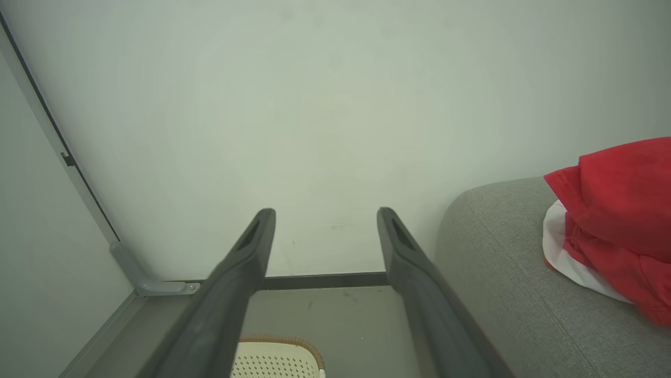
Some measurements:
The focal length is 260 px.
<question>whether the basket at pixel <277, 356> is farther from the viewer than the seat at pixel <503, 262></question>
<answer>yes</answer>
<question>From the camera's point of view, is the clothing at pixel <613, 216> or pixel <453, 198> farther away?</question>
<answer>pixel <453, 198></answer>
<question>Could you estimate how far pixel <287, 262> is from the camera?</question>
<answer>0.753m</answer>
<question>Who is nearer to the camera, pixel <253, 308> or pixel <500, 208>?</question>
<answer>pixel <500, 208></answer>
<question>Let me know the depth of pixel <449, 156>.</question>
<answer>0.554m</answer>
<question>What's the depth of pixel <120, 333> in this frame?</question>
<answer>0.716m</answer>
